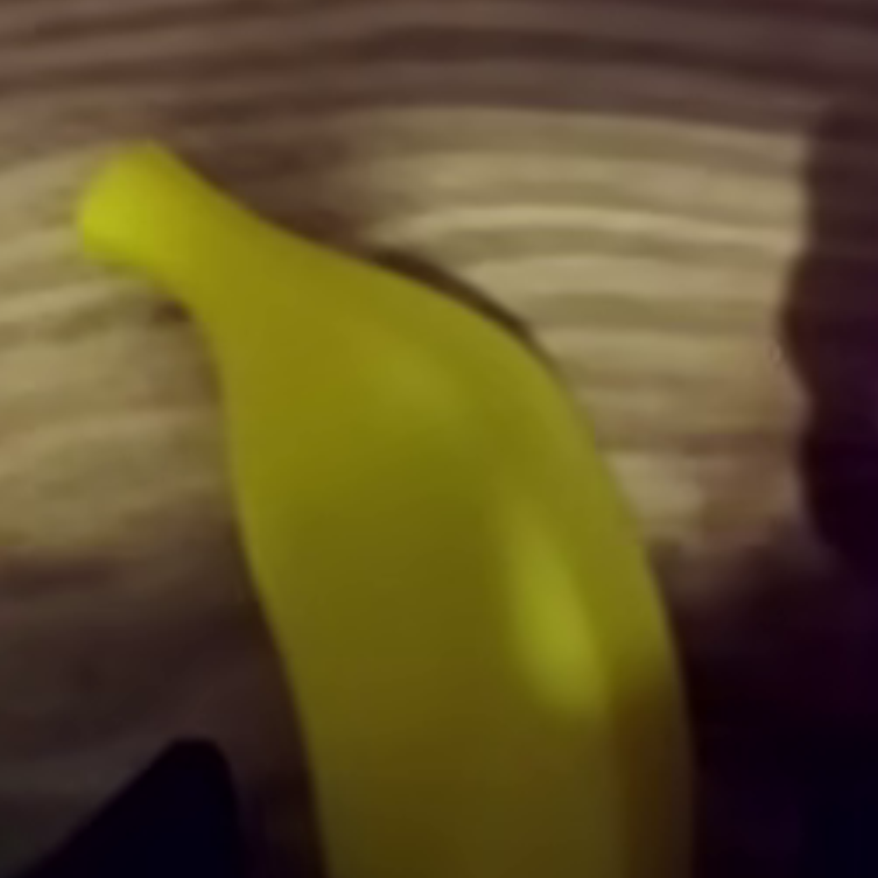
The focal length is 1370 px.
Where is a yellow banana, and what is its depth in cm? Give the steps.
Pixel: (452, 575)
Edges: (281, 653), (642, 554)
Span in pixels = √((642 - 281)² + (653 - 554)²) = 374 px
True span ≈ 3.2 cm
Depth = focal length · true span / span in pixels = 1370 · 3.2 / 374 = 11.7 cm
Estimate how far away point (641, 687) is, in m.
0.113
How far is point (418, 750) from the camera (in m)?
0.108
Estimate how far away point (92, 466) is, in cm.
13.2
